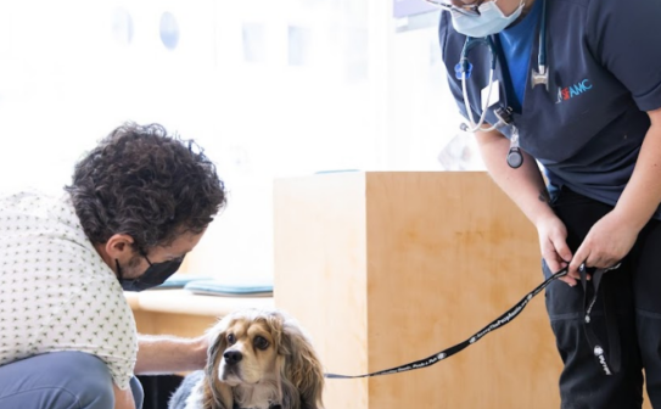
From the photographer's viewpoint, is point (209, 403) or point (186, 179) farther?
point (209, 403)

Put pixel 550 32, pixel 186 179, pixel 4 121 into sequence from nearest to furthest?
1. pixel 186 179
2. pixel 550 32
3. pixel 4 121

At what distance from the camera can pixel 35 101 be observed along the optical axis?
5111 millimetres

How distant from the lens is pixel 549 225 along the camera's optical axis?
233 centimetres

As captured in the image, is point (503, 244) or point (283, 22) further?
point (283, 22)

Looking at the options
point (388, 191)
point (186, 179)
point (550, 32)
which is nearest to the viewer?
point (186, 179)

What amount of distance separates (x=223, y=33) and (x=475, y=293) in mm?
2964

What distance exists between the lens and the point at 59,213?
1.73 m

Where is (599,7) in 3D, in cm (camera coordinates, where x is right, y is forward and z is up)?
(52, 202, 38)

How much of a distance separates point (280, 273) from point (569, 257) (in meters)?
1.22

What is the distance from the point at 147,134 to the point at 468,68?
31.9 inches

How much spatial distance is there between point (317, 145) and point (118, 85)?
1.13 m

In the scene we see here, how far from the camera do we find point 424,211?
2992 millimetres

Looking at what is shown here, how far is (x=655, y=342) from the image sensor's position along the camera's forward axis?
222cm

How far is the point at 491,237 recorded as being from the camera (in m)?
3.03

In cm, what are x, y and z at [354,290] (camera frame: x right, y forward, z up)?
(7, 299, -25)

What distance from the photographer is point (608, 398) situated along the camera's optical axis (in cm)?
234

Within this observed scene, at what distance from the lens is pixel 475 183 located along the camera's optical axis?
3.02 m

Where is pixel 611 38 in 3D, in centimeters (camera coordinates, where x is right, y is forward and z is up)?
(54, 201, 32)

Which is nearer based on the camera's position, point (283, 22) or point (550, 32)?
point (550, 32)

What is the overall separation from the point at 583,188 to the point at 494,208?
72 cm

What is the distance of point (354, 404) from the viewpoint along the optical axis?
2.99 m

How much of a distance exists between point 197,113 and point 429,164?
4.44ft
